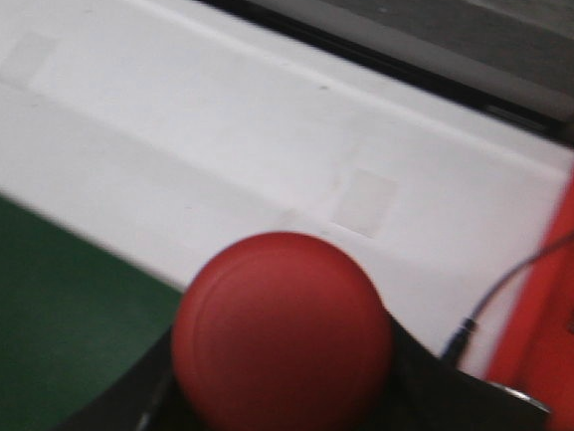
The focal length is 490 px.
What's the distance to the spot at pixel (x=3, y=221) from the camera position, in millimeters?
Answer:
252 millimeters.
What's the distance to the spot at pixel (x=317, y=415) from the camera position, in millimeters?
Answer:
79 millimeters.
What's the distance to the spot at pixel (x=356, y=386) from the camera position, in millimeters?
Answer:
80 millimeters.
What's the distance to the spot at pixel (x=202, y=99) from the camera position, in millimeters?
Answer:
339 millimeters.
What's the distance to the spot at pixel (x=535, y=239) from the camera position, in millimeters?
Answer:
293 millimeters.
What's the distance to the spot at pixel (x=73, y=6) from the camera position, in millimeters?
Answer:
370 millimeters.
